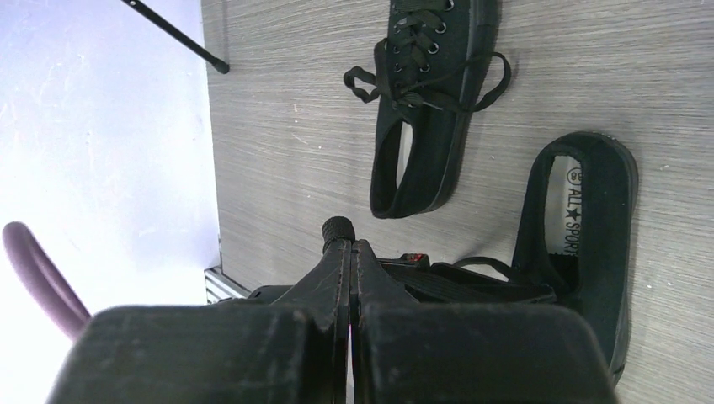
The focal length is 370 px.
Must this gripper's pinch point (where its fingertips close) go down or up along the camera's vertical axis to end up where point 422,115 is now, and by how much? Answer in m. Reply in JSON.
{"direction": "up", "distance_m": 0.089}

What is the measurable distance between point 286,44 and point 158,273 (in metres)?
0.52

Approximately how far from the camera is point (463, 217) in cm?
35.0

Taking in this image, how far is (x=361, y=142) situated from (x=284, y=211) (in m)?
0.19

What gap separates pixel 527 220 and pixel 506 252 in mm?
73

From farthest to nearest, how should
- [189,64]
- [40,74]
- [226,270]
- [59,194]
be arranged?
[226,270] → [189,64] → [59,194] → [40,74]

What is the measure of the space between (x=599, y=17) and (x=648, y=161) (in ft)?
0.34

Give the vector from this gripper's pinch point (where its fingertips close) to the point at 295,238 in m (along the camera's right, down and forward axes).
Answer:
(-0.092, 0.036, 0.394)

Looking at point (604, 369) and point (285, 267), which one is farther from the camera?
point (285, 267)

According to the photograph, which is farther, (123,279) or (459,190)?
(123,279)

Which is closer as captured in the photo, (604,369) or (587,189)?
(604,369)

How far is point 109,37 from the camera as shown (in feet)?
1.87

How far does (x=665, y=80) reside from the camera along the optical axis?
0.23 metres

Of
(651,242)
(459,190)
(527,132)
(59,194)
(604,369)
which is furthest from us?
(59,194)

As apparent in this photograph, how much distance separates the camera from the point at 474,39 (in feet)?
0.92

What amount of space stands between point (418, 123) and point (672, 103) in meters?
0.17

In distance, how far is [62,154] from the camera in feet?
1.84

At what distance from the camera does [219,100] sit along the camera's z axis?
613mm

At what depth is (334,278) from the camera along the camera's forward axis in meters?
0.10

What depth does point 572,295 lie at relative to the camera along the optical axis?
0.23 meters

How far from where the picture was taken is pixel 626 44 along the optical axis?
0.24 metres

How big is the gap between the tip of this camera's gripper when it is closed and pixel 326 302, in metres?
0.07

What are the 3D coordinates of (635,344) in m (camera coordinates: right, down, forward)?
(0.209, 0.107, 0.273)

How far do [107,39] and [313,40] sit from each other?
14.61 inches

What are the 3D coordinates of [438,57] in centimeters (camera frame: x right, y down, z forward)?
(6.5, -11.9, 29.6)

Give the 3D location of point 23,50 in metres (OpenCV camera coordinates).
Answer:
(-0.469, -0.213, 0.505)

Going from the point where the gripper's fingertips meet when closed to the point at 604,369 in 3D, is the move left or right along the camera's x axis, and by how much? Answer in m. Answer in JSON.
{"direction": "right", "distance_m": 0.025}
